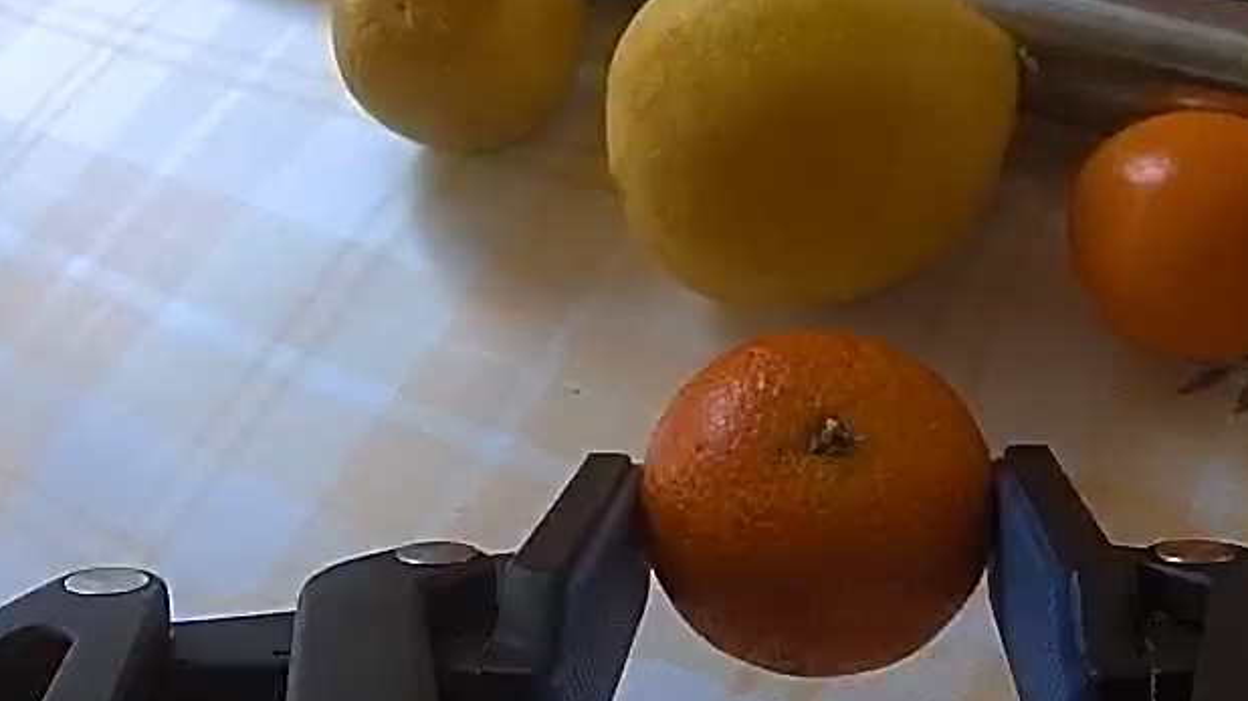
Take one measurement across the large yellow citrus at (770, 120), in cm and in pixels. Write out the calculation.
Real size ≈ 5.9 cm
Edge pixels: (606, 114), (1009, 130)
Size in the image = √((1009 − 606)² + (130 − 114)²) = 403 px
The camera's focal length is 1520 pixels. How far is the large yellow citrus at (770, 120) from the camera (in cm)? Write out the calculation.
Distance from the camera = focal length × real size ÷ size in the image = 1520 × 5.9 ÷ 403 = 22.3 cm
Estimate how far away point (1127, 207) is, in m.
0.213
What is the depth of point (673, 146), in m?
0.214
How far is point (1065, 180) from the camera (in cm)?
25.1
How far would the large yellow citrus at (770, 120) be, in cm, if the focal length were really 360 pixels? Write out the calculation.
Distance from the camera = focal length × real size ÷ size in the image = 360 × 5.9 ÷ 403 = 5.3 cm
